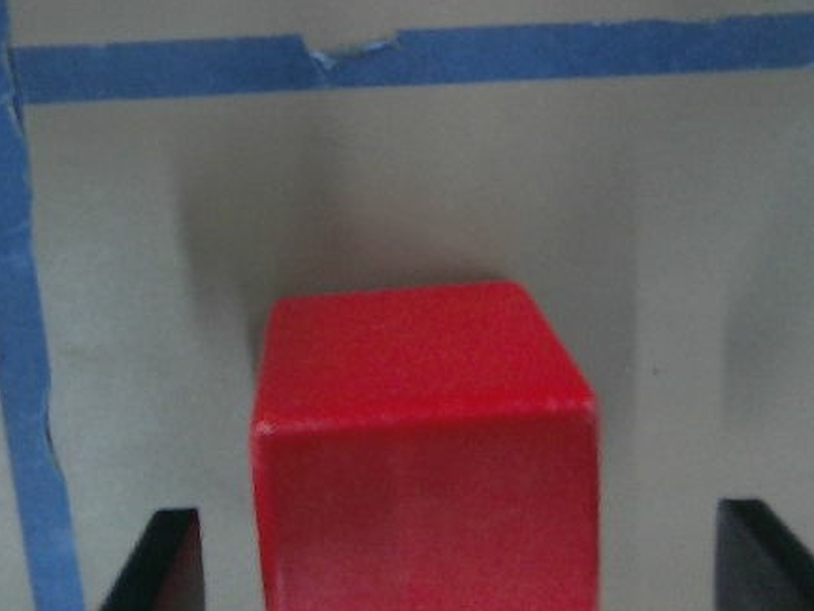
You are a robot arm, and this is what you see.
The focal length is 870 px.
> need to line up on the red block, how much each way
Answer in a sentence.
The sideways and vertical offset from the gripper's axis to the red block is 0.3 inches to the left and 1.3 inches up.
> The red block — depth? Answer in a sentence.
The estimated depth of the red block from the camera is 4.6 inches.
